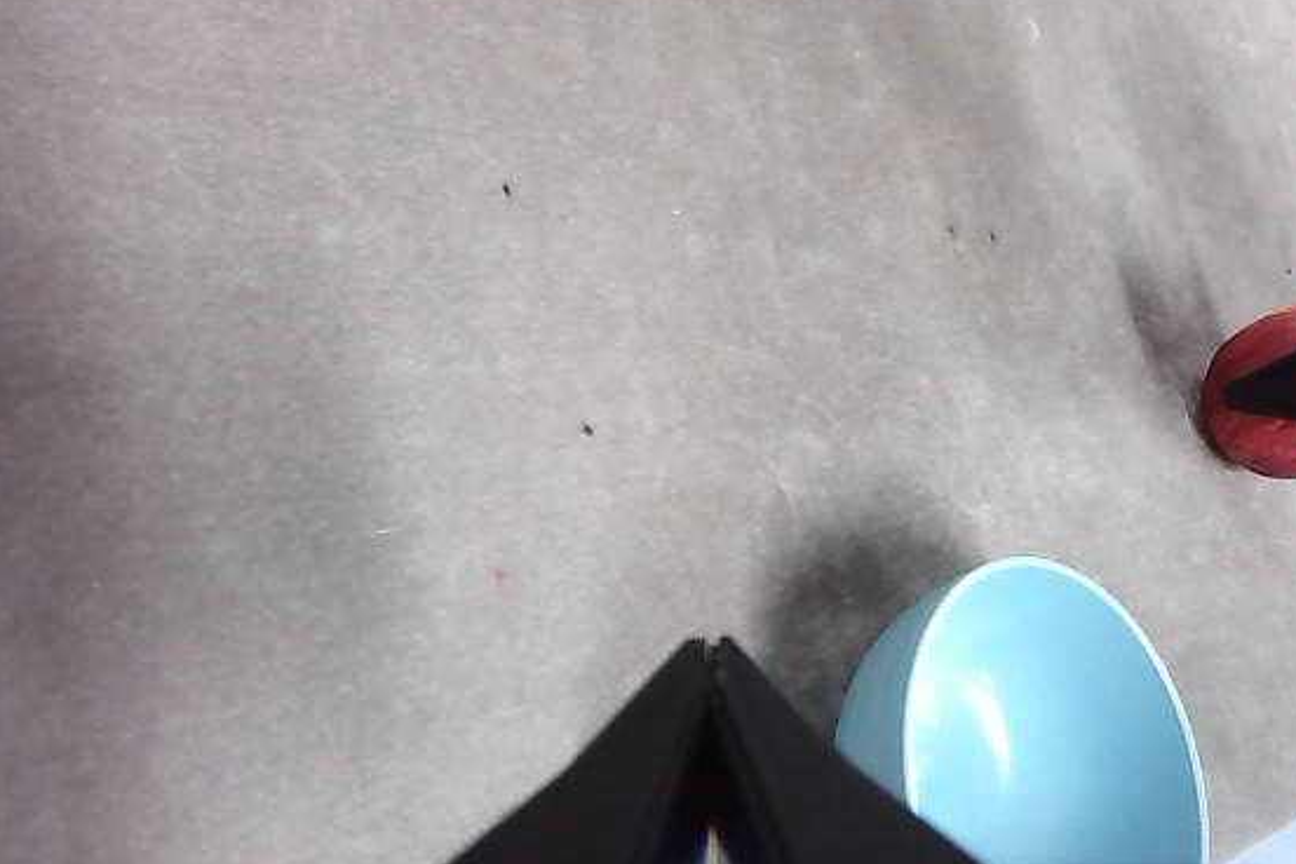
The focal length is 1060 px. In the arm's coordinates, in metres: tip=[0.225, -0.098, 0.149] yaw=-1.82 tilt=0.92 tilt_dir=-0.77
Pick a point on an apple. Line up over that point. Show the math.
Apple: at (1285, 447)
Spot straight below the gripper: (359, 810)
Error right in the picture ≈ 0.367 m
Error up in the picture ≈ 0.161 m
Picture right, in the arm's axes = (cos(yaw), sin(yaw)) = (cos(-1.82), sin(-1.82)) = (-0.247, -0.969)
Picture up, in the arm's axes = (-sin(yaw), cos(yaw)) = (0.969, -0.247)
Move = error right × picture right + error up × picture up = 0.367 × (-0.247, -0.969) + 0.161 × (0.969, -0.247) = (0.065, -0.395) m
New position = tip + move = (0.225, -0.098) + (0.065, -0.395) = (0.290, -0.493) m
Distance to move = √(0.065² + (-0.395)²) = 0.400 m
Already lined up (within 0.02 m)? 0.400 ≥ 0.02, so no
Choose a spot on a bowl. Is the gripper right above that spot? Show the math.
Bowl: at (1031, 726)
Spot straight below the gripper: (359, 810)
Error right in the picture ≈ 0.212 m
Error up in the picture ≈ 0.034 m
Picture right, in the arm's axes = (cos(yaw), sin(yaw)) = (cos(-1.82), sin(-1.82)) = (-0.247, -0.969)
Picture up, in the arm's axes = (-sin(yaw), cos(yaw)) = (0.969, -0.247)
Move = error right × picture right + error up × picture up = 0.212 × (-0.247, -0.969) + 0.034 × (0.969, -0.247) = (-0.019, -0.214) m
New position = tip + move = (0.225, -0.098) + (-0.019, -0.214) = (0.206, -0.312) m
Distance to move = √((-0.019)² + (-0.214)²) = 0.215 m
Lined up (within 0.02 m)? 0.215 ≥ 0.02, so no
